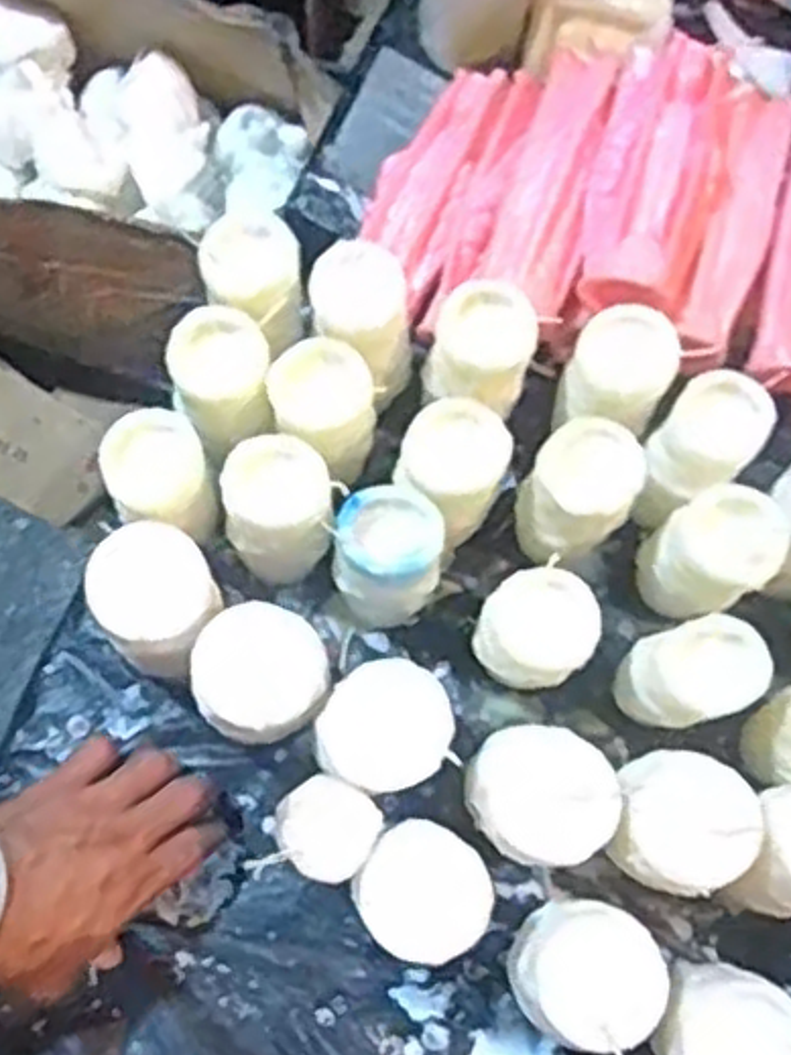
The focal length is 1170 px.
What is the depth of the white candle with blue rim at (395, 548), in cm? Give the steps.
Edges: (386, 484), (386, 630)
Actual size ≈ 7.6 cm
Size in the image = 630 - 484 = 146 px
Depth = focal length · actual size / size in the image = 1170 · 7.6 / 146 = 60.9 cm
